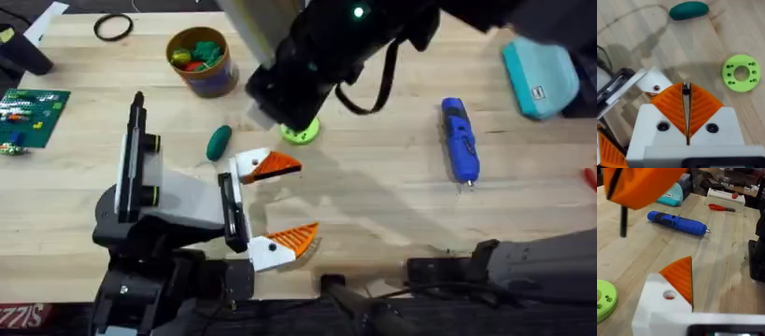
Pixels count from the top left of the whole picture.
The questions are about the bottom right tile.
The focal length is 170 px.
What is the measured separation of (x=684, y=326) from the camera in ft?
0.369

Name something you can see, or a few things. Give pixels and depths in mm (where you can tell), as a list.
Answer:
- blue screwdriver [677,222]: 560 mm
- thin black screw [623,221]

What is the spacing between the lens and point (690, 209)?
761mm

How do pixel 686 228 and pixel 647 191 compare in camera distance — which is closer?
pixel 647 191

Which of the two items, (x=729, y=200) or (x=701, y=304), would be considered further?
(x=729, y=200)

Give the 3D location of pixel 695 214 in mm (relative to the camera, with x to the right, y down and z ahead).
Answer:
(61, -160, 722)

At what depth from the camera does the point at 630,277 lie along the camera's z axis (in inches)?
14.87

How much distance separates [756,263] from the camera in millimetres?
462

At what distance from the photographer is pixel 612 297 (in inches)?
12.14

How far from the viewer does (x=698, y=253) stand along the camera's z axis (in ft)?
1.601

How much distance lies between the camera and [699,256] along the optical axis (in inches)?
18.71

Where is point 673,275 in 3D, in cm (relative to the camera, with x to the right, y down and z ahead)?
(-0.6, 1.9, 13.9)

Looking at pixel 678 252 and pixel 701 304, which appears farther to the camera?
pixel 678 252

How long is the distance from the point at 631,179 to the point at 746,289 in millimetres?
355

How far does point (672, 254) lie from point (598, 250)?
186mm

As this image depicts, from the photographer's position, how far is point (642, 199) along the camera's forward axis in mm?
135

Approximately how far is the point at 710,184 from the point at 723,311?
4.178 feet
